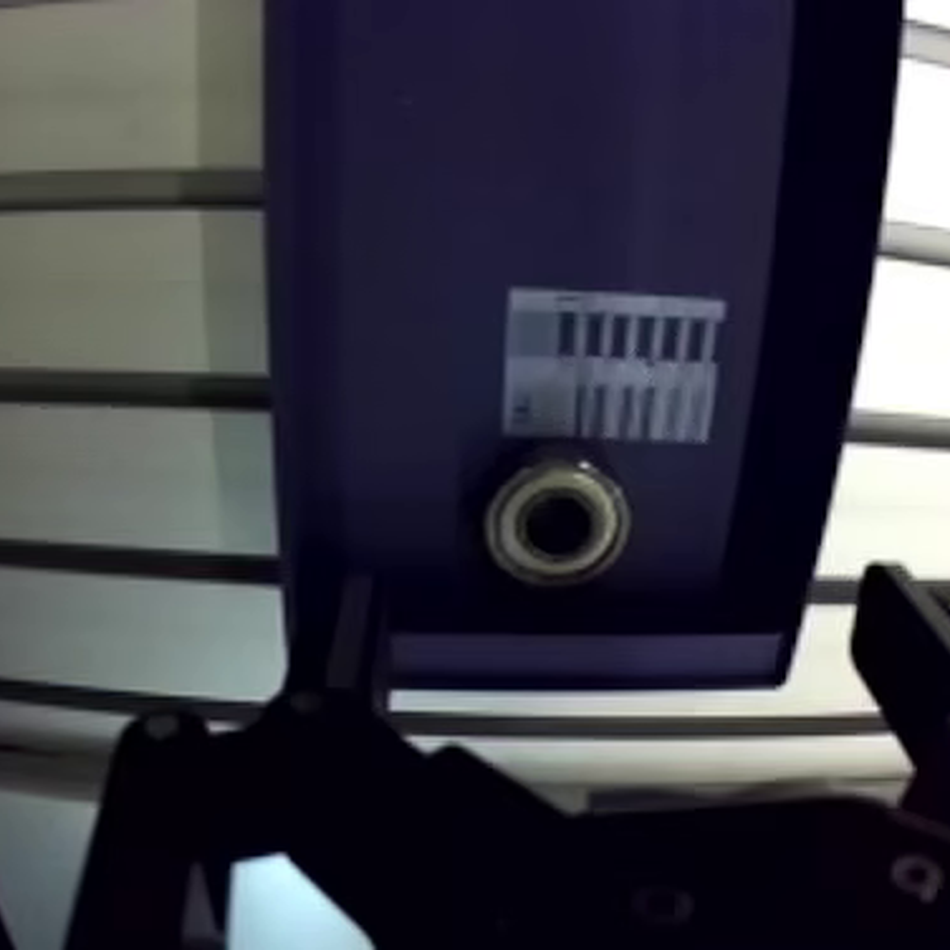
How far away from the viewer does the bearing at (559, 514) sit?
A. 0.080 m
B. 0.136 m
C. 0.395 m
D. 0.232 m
D
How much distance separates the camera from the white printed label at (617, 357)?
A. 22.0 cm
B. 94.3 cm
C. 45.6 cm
A
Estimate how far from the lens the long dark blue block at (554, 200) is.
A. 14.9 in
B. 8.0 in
B
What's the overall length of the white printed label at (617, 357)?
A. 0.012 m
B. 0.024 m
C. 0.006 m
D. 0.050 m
D
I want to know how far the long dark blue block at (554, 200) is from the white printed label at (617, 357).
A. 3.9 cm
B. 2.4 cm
A
